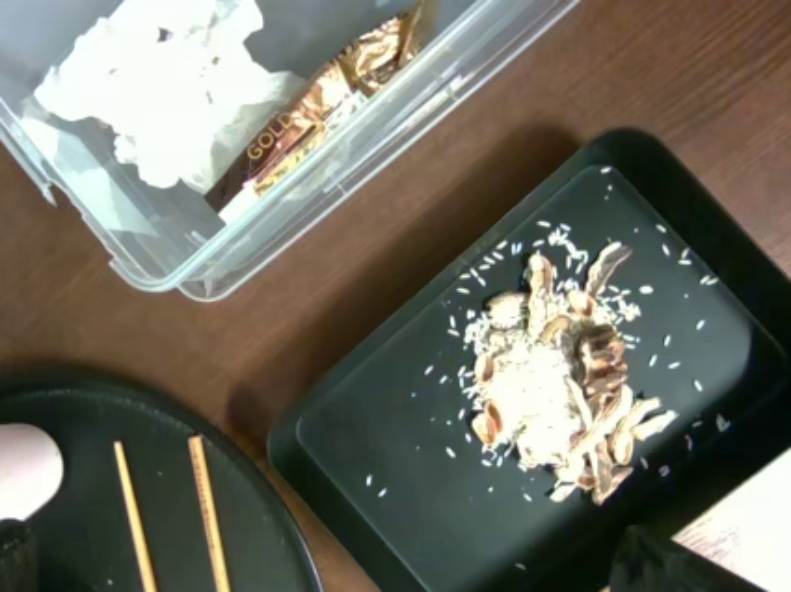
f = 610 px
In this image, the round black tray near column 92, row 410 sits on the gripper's left.
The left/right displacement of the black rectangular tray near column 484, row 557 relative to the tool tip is 99 mm right.
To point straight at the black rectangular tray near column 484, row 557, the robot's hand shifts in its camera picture down.
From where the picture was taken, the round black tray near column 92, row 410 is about 399 mm away.
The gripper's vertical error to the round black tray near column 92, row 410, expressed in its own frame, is 141 mm down.
